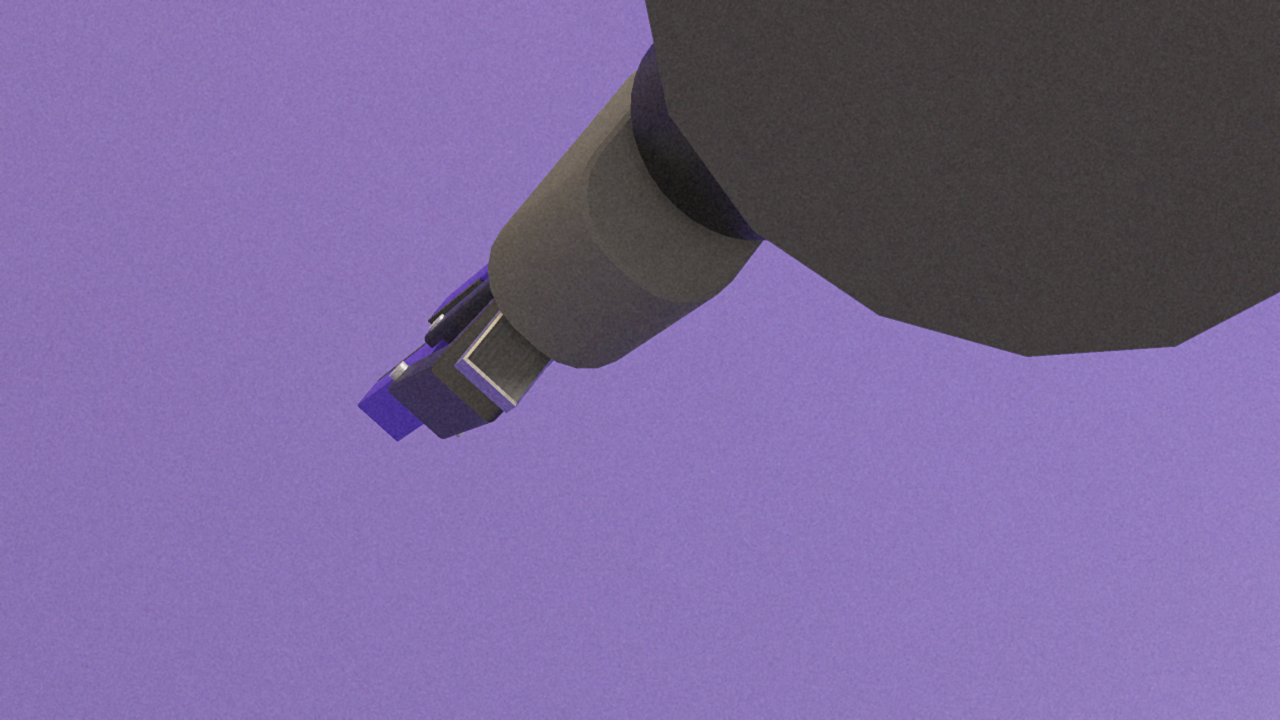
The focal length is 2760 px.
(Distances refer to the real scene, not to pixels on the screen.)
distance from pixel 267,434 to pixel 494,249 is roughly 0.45 metres
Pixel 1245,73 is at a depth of 0.37 metres.
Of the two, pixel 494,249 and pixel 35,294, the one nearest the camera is pixel 494,249.
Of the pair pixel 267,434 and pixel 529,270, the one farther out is pixel 267,434.
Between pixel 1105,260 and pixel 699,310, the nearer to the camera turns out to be pixel 1105,260.
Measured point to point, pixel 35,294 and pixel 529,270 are 0.54 metres apart.
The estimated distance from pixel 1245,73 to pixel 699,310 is 0.66 metres.
